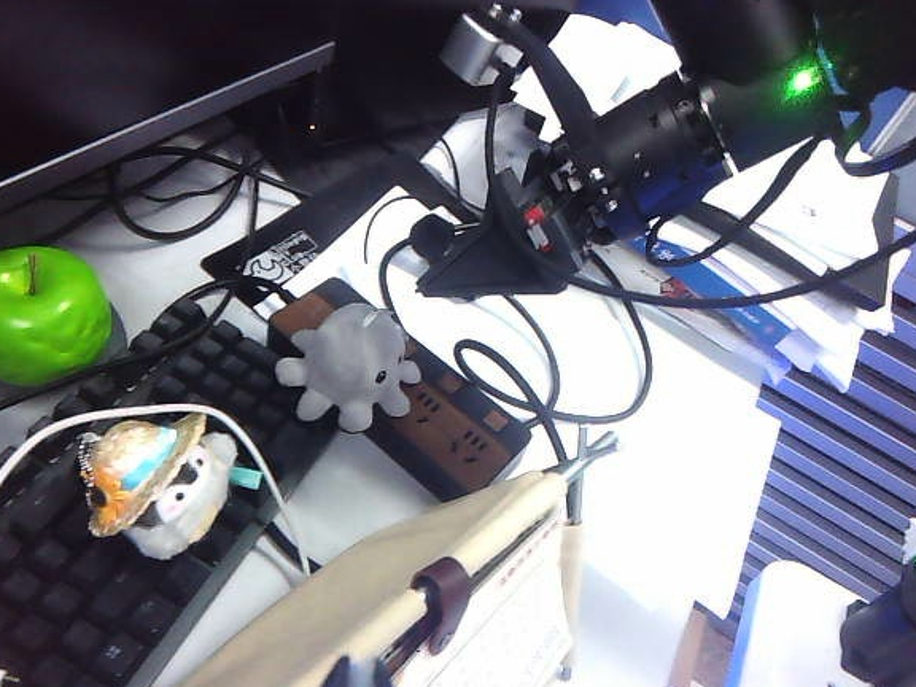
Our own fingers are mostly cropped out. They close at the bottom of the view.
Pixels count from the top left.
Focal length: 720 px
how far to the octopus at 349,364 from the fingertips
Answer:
Looks like 346mm.
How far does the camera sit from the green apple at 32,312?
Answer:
Its depth is about 400mm.
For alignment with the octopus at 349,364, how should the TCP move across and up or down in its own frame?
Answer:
It's 43mm left and 123mm down.
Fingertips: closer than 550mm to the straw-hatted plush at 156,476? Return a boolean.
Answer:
true
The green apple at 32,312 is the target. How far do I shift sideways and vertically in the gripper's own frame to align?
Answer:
The gripper should go 213mm left and 82mm down.
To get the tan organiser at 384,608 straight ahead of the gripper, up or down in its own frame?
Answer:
The gripper should go down.
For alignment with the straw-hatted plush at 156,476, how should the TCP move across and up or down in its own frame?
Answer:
Move 122mm left and 127mm down.
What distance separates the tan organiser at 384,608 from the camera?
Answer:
Close to 271mm.
